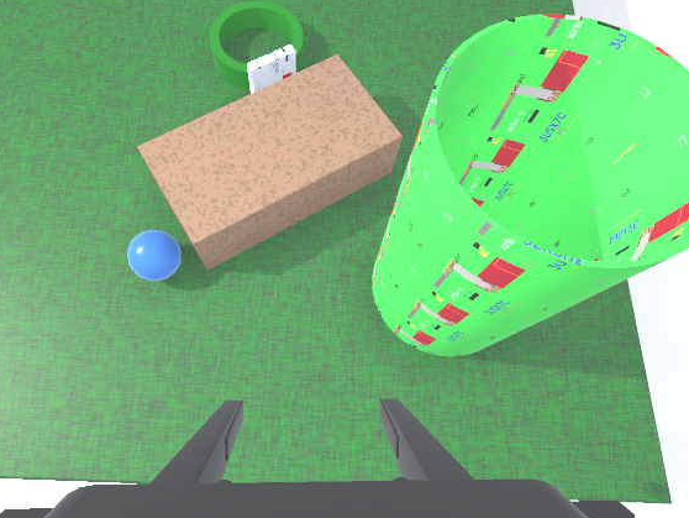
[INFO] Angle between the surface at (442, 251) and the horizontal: 89 degrees
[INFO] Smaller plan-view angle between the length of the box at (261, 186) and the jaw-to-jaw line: 31 degrees
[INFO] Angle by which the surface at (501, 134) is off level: 89 degrees
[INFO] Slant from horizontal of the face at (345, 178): 90 degrees
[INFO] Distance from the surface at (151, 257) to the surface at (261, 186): 10.5 cm
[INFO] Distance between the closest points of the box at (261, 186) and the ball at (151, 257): 1.1 cm
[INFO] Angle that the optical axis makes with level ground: 66 degrees
